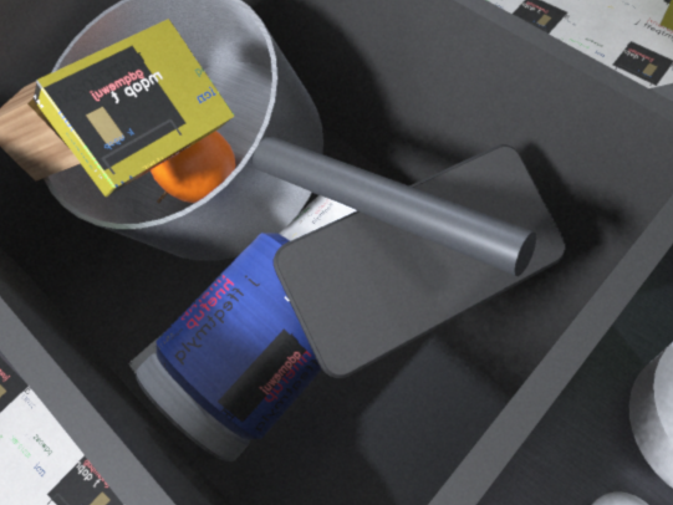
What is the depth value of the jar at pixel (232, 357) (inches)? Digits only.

12.7

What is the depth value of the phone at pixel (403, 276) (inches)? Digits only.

13.1

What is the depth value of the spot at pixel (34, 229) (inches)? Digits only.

20.5

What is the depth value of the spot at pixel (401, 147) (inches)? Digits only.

19.9

